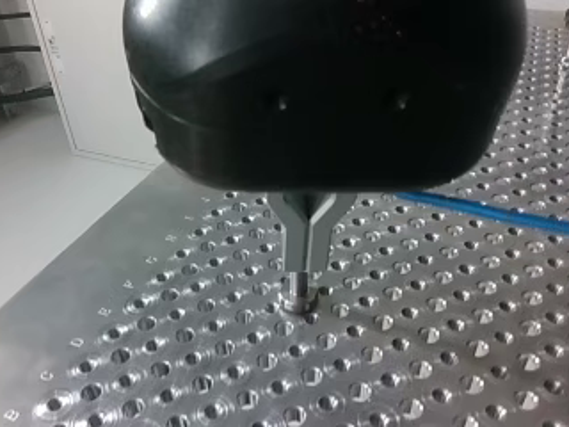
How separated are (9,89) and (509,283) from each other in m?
1.98

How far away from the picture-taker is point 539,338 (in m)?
0.23

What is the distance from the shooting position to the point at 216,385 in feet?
0.71

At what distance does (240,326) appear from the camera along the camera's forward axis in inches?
9.57

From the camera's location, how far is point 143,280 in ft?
0.88

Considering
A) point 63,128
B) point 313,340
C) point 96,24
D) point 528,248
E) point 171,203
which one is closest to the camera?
point 313,340

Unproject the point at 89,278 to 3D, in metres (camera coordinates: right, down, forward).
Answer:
(-0.098, 0.033, 0.269)

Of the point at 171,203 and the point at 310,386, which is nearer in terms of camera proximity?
the point at 310,386

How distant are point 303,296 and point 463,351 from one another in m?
0.07

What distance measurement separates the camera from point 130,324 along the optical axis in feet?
0.80

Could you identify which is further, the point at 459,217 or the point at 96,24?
the point at 96,24

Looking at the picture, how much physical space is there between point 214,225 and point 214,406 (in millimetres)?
118

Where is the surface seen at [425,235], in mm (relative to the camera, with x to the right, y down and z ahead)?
(76, 12, 294)

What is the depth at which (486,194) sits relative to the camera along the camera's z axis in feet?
1.06

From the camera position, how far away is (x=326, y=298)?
0.844ft

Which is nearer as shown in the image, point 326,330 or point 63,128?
point 326,330

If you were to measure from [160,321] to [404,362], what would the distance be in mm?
109

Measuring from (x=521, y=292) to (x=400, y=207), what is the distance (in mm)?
83

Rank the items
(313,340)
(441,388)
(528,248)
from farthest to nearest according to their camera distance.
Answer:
(528,248), (313,340), (441,388)

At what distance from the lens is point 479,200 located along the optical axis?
1.046 feet

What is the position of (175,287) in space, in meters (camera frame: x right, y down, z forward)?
(-0.054, 0.036, 0.264)

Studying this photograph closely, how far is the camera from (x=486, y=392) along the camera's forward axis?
0.21m

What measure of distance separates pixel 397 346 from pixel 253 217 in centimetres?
11.4
